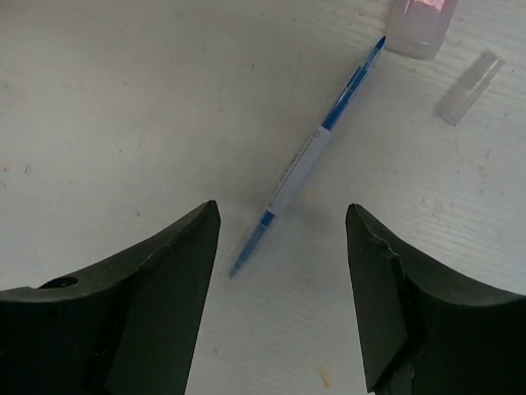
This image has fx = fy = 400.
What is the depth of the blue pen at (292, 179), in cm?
19.9
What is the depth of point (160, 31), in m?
0.186
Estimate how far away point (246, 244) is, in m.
0.205
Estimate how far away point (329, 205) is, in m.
0.194
